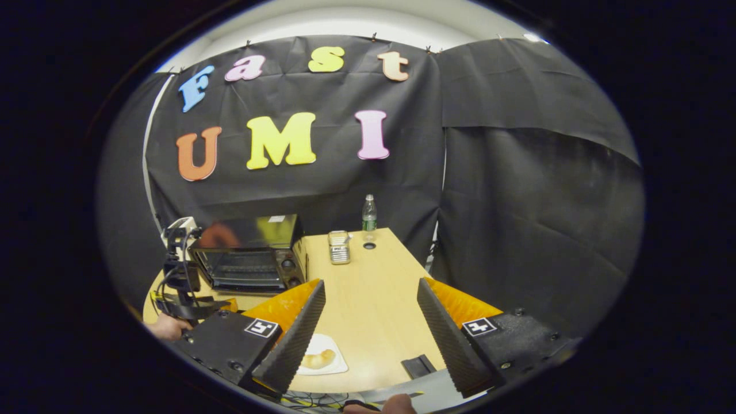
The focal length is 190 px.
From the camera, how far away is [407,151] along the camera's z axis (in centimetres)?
100.2

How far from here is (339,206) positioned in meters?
0.952

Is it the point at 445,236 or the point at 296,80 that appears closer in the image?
the point at 296,80

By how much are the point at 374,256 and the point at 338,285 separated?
201 mm

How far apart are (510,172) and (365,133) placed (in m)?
0.751

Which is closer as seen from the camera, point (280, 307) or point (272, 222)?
point (280, 307)

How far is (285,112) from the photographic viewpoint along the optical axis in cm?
74.2

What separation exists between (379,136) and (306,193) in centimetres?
50.9

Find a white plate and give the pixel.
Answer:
[339,363]

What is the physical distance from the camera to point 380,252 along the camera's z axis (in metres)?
0.692

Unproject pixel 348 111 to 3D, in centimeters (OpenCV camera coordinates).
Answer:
(-10.8, -59.6, 83.7)

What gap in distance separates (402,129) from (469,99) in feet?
1.540

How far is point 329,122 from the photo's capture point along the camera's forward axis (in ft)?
2.720

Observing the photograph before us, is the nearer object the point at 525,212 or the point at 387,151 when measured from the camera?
the point at 525,212

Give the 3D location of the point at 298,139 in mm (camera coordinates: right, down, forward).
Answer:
(-348, -405, 810)

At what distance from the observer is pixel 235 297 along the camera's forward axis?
0.398 metres

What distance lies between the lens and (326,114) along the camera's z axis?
0.814 m

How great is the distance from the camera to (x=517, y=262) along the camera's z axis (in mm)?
610
